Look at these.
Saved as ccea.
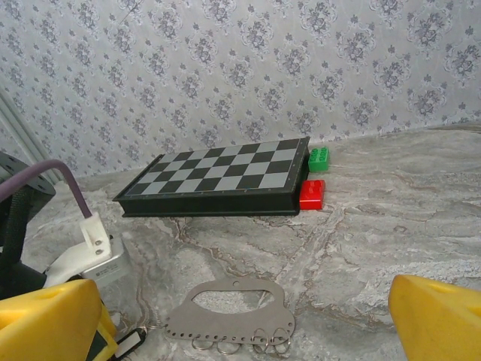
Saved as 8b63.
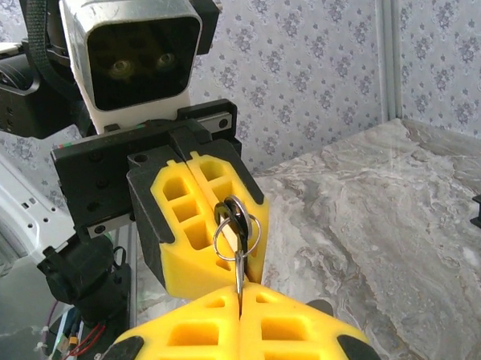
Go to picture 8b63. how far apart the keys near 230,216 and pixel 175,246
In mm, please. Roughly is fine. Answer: 24
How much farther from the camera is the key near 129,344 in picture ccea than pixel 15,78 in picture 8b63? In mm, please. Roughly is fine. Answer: 107
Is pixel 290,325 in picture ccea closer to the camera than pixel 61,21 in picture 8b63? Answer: No
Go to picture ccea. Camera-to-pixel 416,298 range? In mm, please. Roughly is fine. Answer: 81
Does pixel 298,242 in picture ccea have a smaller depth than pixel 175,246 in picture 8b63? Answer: No
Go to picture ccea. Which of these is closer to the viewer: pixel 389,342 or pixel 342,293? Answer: pixel 389,342
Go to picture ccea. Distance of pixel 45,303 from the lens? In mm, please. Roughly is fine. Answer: 75
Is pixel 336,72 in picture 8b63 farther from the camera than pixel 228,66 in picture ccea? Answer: Yes
